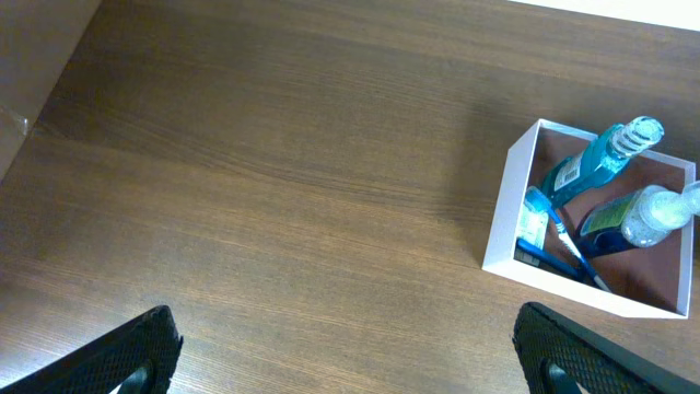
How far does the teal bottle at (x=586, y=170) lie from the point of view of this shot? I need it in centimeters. Approximately 40.8 cm.
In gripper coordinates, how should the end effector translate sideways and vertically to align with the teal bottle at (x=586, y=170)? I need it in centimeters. 27.1 cm to the right, 7.8 cm down.
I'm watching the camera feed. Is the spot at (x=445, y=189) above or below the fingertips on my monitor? Above.
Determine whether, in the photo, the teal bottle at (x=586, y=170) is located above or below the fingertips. Above.
